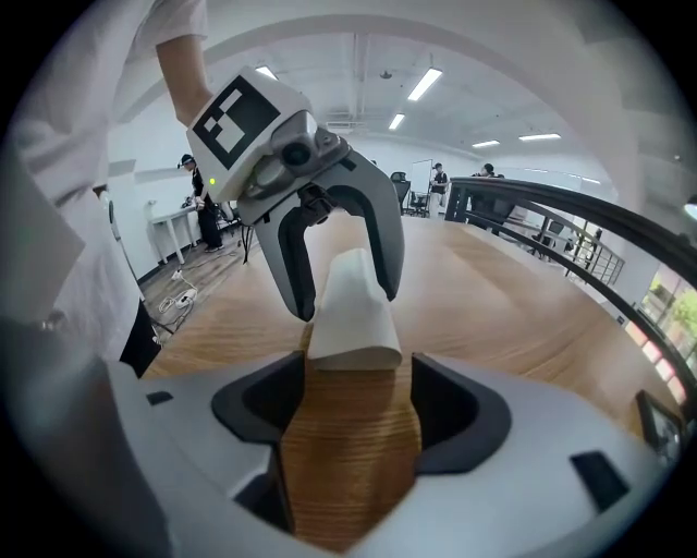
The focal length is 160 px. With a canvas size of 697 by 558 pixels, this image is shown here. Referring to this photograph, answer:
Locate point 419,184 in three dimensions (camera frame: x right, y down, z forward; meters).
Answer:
(1.846, -2.431, 4.071)

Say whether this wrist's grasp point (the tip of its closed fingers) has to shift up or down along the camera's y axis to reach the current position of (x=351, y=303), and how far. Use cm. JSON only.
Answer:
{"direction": "up", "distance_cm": 3.0}

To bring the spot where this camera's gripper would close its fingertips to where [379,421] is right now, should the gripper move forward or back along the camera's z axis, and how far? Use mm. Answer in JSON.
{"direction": "back", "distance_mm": 30}

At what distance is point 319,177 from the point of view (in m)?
0.104

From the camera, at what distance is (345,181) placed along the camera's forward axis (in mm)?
104

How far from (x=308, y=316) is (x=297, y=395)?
62mm

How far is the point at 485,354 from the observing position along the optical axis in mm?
111

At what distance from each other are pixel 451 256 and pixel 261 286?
0.359 metres

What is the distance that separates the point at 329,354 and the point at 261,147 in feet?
0.455

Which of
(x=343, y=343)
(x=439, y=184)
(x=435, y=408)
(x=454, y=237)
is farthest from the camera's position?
(x=439, y=184)

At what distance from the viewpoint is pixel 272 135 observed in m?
0.079

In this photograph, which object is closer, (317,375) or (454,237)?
(317,375)

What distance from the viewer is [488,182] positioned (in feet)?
2.417

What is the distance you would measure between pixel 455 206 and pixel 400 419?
4.404 ft

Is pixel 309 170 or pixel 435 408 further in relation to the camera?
pixel 309 170

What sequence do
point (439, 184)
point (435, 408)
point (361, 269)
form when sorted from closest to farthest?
point (435, 408)
point (361, 269)
point (439, 184)

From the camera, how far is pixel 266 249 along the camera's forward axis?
0.116 metres

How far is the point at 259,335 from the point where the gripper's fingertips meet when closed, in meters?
0.080

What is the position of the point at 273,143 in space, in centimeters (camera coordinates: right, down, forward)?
(-4.9, -7.9, 8.0)

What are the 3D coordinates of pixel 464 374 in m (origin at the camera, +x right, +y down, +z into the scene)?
(0.048, 0.044, 0.057)

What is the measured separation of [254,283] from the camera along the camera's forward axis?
0.677ft

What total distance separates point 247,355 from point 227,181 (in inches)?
5.10

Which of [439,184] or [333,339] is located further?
[439,184]

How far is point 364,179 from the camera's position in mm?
104

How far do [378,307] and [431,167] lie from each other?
4733 mm

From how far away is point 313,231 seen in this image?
468 millimetres

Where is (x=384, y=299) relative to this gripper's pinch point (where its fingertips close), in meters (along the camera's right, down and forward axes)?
(0.031, -0.033, 0.014)
